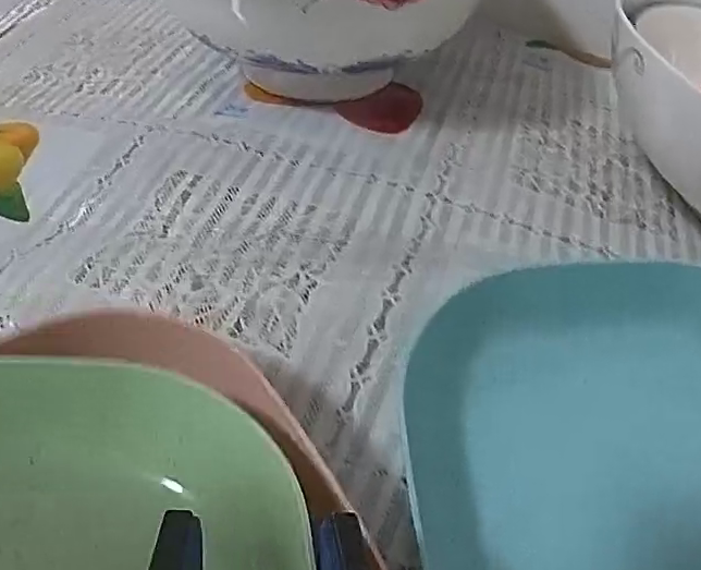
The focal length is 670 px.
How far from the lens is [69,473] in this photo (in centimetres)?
14.6

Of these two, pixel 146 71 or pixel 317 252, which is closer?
pixel 317 252

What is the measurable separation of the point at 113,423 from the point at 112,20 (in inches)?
11.74

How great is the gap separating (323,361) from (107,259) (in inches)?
3.40

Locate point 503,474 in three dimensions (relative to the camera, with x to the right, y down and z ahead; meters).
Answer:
(0.041, 0.049, 0.169)

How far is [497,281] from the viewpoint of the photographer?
0.611ft

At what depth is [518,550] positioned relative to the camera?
0.156 m

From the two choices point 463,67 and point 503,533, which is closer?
point 503,533

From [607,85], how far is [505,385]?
232 millimetres

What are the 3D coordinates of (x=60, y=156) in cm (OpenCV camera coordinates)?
(-12.2, -5.8, 26.5)

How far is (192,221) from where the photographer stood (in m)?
0.239

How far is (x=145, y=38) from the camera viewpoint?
344mm

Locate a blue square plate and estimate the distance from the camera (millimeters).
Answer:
[639, 505], 167 millimeters

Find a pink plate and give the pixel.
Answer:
[160,347]

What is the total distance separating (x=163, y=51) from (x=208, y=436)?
0.837 ft

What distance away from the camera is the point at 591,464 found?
17.4cm

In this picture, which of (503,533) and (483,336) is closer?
(503,533)

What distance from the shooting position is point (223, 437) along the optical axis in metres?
0.140

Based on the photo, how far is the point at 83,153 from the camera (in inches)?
10.50
